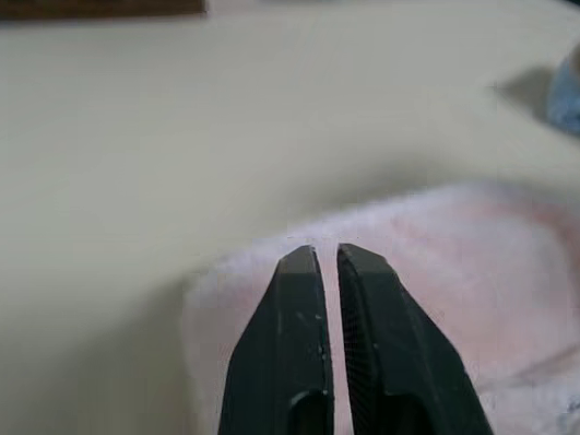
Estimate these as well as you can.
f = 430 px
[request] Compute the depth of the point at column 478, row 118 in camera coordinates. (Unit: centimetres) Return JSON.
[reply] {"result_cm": 34.8}
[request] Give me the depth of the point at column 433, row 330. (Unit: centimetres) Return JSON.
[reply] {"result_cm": 6.9}
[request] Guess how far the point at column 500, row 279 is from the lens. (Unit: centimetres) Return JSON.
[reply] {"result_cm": 21.8}
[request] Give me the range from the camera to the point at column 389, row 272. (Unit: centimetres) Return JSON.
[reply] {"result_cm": 8.1}
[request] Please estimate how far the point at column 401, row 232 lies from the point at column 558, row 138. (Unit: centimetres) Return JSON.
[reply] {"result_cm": 20.5}
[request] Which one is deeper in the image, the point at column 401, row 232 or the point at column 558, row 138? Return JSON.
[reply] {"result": "point at column 558, row 138"}
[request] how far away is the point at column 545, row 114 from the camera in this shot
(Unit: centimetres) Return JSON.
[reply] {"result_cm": 37.0}
